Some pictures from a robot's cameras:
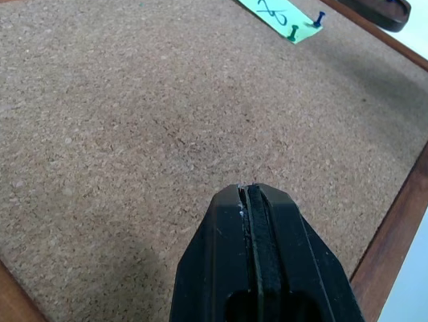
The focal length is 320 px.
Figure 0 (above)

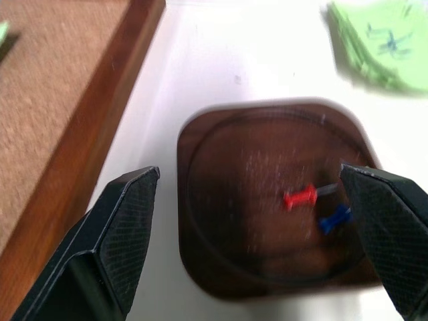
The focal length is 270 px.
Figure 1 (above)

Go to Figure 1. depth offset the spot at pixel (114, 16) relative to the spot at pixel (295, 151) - 2.5 in.
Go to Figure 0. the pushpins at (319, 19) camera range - 12.1 in.
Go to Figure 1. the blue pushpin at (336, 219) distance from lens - 4.5 in.
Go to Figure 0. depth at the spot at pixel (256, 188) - 3.3 in.
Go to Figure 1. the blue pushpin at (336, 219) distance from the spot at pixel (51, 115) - 6.0 in.
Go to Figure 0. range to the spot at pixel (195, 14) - 10.2 in.
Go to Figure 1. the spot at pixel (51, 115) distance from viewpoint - 5.6 in.
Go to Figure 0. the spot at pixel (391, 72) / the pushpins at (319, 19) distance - 3.3 in.
